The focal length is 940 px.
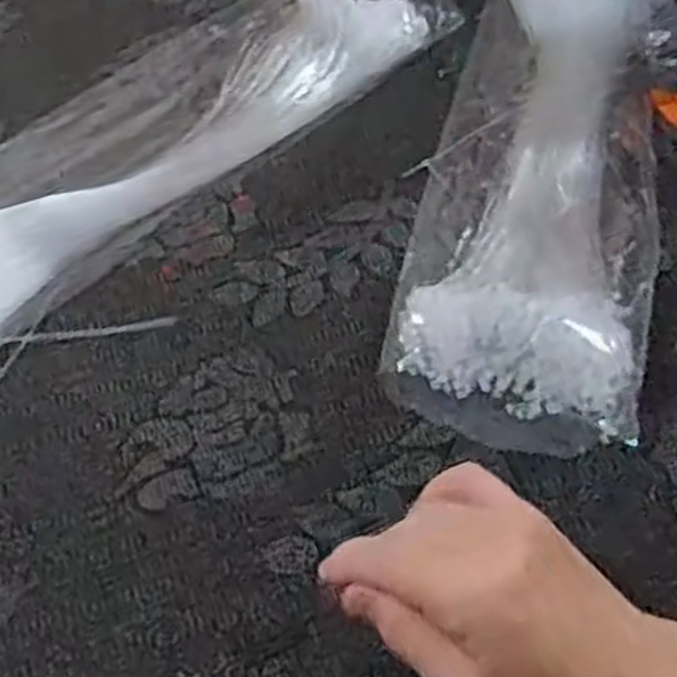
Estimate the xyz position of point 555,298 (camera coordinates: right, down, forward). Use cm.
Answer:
(12.1, -2.3, 52.2)

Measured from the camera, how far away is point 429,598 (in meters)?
0.362

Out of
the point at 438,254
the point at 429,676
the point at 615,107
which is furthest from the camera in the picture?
the point at 615,107

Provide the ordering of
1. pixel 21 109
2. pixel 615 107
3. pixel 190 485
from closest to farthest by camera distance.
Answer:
pixel 190 485 < pixel 615 107 < pixel 21 109

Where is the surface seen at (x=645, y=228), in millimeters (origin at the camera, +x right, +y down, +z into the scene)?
(188, -68, 566)

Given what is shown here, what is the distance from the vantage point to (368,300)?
0.559 m

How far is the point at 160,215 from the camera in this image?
0.616m

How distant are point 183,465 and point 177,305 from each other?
0.109m

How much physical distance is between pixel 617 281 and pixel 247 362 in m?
0.216

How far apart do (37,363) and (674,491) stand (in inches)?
13.94

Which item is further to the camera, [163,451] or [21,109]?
[21,109]

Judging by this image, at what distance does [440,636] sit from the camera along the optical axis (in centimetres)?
36.4

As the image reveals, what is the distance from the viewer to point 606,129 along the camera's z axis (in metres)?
0.616

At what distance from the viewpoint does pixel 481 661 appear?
1.181 ft

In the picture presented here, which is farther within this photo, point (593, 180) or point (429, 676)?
point (593, 180)

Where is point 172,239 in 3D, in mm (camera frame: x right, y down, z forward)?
(-107, -65, 607)

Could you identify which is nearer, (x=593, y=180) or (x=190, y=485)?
(x=190, y=485)

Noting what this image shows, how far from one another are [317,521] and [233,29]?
0.415 metres

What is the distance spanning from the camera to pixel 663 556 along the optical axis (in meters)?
0.462

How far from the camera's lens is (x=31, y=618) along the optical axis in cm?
47.2

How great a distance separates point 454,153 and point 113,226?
0.757 feet

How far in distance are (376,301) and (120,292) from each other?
0.159 m

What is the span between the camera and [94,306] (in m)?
0.577
